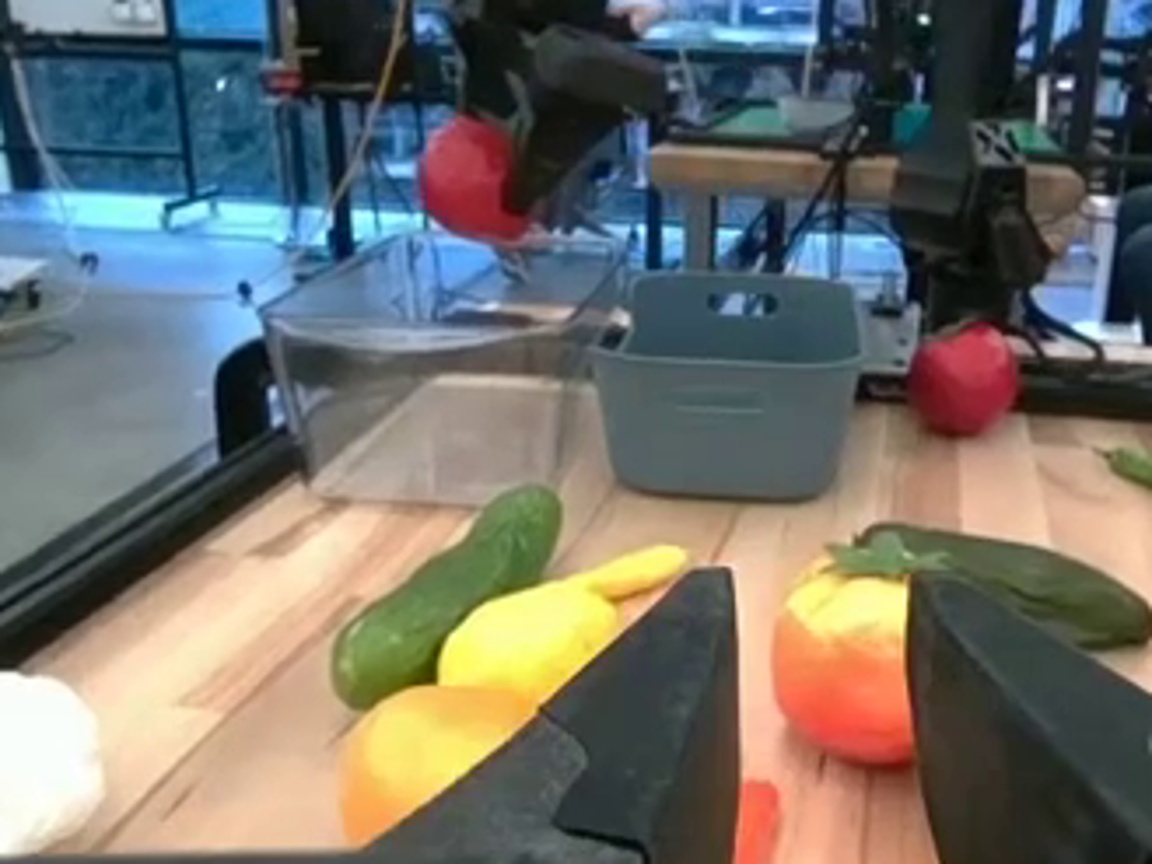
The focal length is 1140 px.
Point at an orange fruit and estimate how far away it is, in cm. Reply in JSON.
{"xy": [432, 732], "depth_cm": 31.7}
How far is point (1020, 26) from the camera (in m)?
0.684
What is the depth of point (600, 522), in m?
0.568
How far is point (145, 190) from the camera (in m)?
4.844
